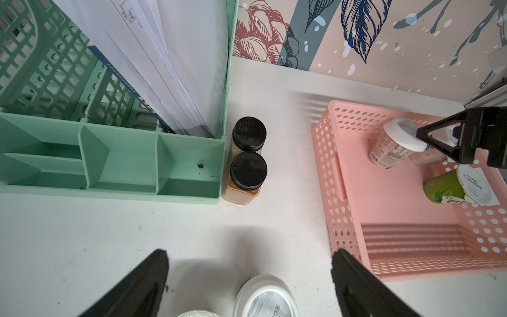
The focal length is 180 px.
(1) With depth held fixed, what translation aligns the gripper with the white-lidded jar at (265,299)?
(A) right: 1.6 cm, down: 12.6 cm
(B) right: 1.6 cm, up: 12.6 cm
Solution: (A)
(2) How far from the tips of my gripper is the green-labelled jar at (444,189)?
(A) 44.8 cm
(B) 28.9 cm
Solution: (A)
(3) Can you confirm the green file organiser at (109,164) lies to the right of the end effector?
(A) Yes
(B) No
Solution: (B)
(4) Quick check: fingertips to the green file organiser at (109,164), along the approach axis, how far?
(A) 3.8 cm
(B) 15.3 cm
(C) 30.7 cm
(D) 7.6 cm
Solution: (B)
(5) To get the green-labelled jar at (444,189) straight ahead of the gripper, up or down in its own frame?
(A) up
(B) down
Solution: (B)
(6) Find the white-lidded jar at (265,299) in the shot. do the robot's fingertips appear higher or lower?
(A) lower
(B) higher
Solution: (B)
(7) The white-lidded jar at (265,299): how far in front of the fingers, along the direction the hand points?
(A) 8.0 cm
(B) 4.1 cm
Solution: (B)
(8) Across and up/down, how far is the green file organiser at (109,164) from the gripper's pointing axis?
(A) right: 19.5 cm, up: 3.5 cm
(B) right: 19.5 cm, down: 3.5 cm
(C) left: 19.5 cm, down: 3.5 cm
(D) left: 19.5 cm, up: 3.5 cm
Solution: (C)
